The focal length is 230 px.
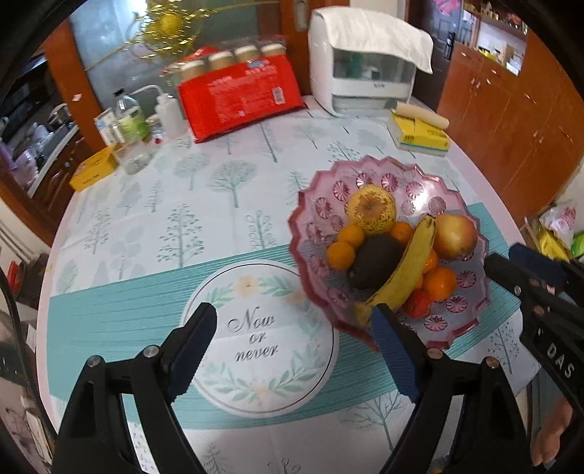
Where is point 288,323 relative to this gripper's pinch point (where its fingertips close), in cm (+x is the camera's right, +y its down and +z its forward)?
(-0.3, 5.9, 13.2)

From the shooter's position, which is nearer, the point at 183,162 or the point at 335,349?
the point at 335,349

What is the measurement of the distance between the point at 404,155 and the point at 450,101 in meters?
1.913

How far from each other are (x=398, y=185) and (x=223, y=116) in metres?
0.393

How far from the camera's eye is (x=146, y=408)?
0.142 ft

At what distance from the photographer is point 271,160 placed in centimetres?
41.3

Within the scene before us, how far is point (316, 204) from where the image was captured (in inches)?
11.22

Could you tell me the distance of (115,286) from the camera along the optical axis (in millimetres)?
292

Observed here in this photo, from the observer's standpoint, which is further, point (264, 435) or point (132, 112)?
point (132, 112)

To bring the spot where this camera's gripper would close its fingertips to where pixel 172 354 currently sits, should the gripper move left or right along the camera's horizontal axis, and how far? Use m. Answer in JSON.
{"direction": "left", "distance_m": 0.044}

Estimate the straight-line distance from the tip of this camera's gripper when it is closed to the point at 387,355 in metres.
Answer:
0.064

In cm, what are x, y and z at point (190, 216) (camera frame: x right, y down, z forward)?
(-17.1, -5.3, 35.5)

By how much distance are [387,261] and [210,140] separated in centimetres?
46.8

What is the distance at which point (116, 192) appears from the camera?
0.412 metres

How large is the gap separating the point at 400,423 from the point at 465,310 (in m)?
0.158

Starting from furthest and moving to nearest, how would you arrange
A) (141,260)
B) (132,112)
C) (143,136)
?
(143,136) → (132,112) → (141,260)

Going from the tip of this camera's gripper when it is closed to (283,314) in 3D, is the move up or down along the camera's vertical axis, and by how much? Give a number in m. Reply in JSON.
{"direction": "down", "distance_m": 0.049}

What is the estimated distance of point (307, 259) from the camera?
0.237m

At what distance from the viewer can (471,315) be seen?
18.2cm

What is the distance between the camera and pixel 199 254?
0.316m

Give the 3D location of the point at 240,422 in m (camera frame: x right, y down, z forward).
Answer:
(-0.059, 0.207, 0.201)

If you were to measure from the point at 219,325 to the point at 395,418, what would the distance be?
0.255 meters

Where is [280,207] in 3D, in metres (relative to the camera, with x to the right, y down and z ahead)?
(-0.017, -0.063, 0.354)

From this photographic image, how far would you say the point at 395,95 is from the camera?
431 millimetres

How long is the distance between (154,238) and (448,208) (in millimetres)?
482

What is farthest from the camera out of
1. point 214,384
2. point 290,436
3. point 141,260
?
point 141,260

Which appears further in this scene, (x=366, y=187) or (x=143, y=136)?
(x=143, y=136)
